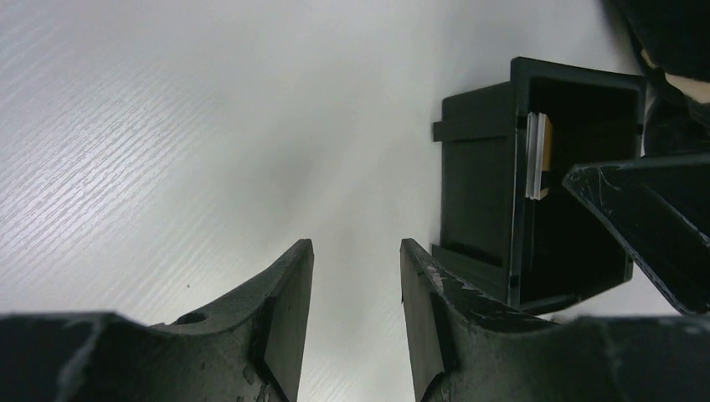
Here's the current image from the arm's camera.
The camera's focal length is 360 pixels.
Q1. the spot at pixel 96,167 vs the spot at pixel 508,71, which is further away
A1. the spot at pixel 508,71

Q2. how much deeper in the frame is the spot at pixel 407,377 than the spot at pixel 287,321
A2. 7.1 inches

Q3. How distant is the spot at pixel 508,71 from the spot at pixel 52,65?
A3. 11.7 inches

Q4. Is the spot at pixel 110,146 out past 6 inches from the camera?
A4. yes

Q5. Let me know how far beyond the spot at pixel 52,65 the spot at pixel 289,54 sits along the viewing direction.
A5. 1.8 inches

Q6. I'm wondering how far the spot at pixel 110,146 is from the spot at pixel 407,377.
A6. 9.9 inches

